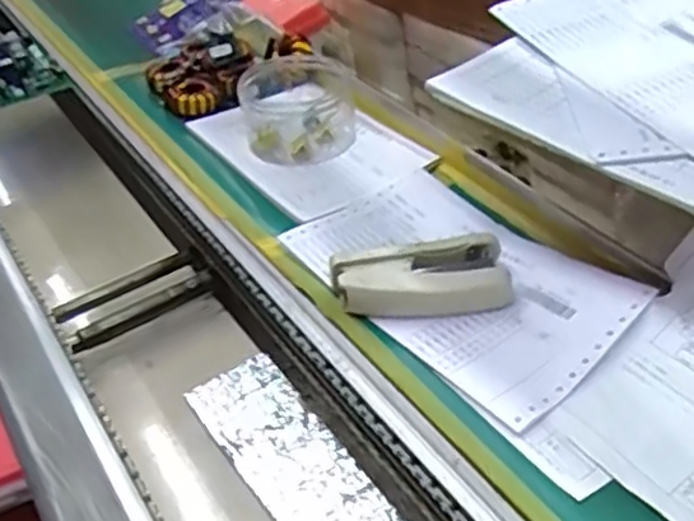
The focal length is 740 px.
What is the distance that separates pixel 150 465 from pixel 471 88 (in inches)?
14.19

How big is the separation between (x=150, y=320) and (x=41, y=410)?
7.21 inches

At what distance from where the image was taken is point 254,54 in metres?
0.77

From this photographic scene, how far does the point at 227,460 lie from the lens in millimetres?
554

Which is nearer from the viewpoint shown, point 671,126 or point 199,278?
point 671,126

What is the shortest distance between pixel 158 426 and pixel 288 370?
0.360ft

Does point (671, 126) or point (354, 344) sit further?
point (354, 344)

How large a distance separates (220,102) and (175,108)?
0.146 ft

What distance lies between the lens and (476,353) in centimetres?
46.7

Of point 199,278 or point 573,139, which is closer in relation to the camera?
point 573,139

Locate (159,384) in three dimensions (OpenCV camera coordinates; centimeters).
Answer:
(-15.6, 10.4, 63.9)

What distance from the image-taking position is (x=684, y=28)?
50.6cm

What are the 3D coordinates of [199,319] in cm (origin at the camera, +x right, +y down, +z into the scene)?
(-13.2, 5.3, 68.8)

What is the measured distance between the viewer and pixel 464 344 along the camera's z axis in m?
0.47

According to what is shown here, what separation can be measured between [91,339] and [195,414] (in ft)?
0.40

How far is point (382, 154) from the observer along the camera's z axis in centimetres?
65.1

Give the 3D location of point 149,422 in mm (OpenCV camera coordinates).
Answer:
(-155, 128, 602)

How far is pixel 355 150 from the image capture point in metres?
0.67

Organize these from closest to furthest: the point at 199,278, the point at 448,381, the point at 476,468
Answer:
the point at 476,468, the point at 448,381, the point at 199,278

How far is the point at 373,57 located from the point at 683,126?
1.759 ft

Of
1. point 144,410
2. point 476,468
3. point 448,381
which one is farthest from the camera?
point 144,410

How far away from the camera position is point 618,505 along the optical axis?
14.81 inches

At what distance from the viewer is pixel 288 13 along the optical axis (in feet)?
2.94
